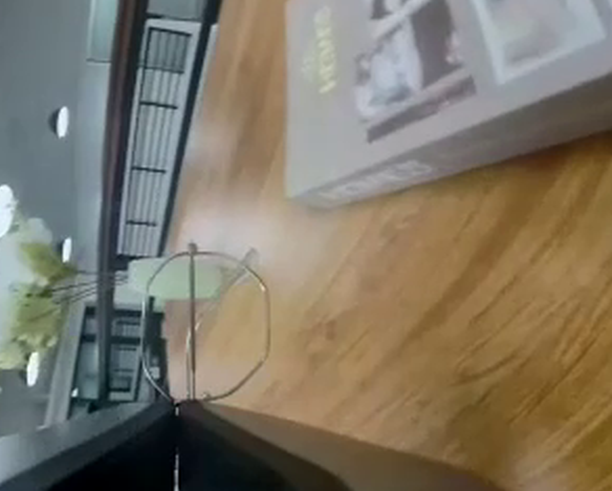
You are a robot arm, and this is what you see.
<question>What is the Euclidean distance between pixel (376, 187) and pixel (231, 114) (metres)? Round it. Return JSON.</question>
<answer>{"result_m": 0.35}</answer>
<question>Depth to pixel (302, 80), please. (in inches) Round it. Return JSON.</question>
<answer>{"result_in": 8}</answer>
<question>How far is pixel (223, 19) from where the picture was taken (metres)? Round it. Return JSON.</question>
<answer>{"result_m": 0.55}</answer>
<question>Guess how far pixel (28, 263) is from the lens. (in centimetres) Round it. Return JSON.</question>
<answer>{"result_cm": 22}</answer>
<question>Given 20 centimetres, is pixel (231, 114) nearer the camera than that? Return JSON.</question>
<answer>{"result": false}</answer>
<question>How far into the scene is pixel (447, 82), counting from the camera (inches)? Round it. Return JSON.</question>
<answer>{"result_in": 5}</answer>
